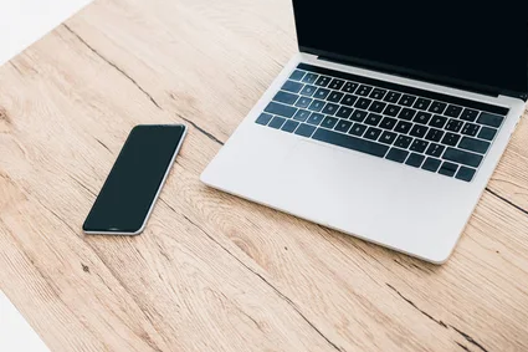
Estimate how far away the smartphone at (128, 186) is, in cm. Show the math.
Opposite edges: (164, 124), (108, 234)
Real size across the view: about 15.7 cm
Size in the image = sqrt((164 - 108)^2 + (234 - 124)^2) = 123 px
Focal length: about 760 px
Distance from the camera = focal length * real size / size in the image = 760 * 15.7 / 123 = 97.0 cm
